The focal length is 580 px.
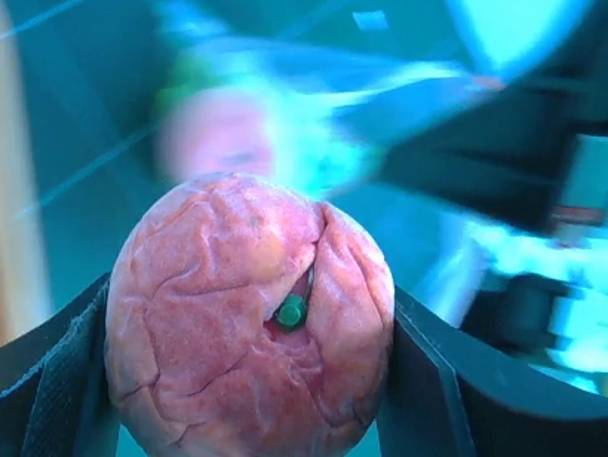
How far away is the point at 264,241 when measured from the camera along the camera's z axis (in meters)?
0.115

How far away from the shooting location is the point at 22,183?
1.304ft

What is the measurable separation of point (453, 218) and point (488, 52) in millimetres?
221

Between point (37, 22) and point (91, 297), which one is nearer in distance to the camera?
point (91, 297)

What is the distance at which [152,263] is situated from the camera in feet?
0.375

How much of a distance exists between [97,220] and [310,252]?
34.8 cm

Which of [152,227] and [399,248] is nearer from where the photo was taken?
[152,227]

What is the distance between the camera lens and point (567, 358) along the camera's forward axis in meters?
0.514

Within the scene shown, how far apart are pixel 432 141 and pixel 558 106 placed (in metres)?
0.052

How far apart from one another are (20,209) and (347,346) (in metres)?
0.350

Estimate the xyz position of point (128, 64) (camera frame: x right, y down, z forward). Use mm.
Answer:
(-138, -129, 445)

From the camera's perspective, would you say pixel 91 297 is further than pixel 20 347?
Yes

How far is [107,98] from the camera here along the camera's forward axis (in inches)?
17.09

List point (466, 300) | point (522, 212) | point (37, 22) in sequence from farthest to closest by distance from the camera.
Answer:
point (466, 300) > point (37, 22) > point (522, 212)

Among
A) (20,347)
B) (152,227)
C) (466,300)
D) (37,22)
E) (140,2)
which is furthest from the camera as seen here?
(466,300)

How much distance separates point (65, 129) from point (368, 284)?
0.359 metres

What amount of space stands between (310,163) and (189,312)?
0.607 ft

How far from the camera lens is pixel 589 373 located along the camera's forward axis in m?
0.512

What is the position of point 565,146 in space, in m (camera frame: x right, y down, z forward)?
(0.103, -0.033, 0.236)

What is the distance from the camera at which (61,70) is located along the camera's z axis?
1.355 ft

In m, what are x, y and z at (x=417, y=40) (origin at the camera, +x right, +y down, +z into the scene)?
(0.126, -0.210, 0.655)

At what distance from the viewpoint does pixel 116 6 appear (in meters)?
0.439

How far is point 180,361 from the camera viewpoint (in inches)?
3.40
